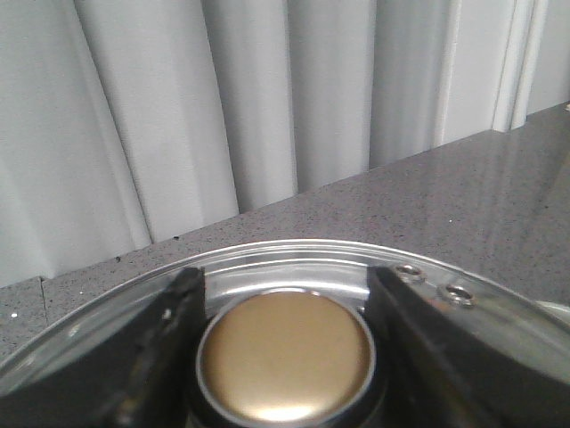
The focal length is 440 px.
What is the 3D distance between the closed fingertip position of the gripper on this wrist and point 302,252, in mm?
111

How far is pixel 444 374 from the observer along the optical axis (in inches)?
2.57

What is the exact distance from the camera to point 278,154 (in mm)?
533

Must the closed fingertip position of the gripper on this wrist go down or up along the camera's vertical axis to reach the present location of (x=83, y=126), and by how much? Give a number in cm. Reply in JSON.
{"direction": "up", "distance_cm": 9.5}

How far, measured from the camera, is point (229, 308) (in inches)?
4.14

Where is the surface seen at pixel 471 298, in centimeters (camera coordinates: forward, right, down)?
(19.3, 8.1, 4.5)

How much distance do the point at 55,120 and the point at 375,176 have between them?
1.287 ft

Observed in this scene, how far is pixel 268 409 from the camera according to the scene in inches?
3.27

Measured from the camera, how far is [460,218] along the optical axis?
49.8 cm

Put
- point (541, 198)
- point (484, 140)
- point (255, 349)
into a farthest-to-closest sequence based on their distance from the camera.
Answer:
point (484, 140) > point (541, 198) > point (255, 349)

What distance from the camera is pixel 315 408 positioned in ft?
0.27

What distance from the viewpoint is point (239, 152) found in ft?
1.76

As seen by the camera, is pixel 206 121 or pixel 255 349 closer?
pixel 255 349

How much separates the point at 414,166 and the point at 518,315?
454 millimetres

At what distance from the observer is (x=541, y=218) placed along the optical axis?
19.26 inches

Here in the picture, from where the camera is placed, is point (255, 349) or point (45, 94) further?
point (45, 94)

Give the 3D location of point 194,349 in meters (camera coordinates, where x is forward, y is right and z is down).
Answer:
(0.097, -0.020, 0.034)

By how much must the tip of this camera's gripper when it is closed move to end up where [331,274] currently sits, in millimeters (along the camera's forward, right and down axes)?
(101, 23, 6)

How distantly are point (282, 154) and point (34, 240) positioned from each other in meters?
0.28

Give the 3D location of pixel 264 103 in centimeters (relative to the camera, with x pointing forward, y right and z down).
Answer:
(50.2, -2.4, -10.5)

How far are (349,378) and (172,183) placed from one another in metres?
0.41

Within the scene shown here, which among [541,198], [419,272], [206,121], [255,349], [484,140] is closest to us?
[255,349]

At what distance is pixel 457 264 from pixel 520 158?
0.933 ft

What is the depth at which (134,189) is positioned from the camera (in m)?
0.45

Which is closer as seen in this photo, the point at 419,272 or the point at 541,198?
the point at 419,272

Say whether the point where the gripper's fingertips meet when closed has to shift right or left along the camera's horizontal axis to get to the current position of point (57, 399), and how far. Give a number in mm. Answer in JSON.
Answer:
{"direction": "left", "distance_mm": 29}

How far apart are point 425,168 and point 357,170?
93 mm
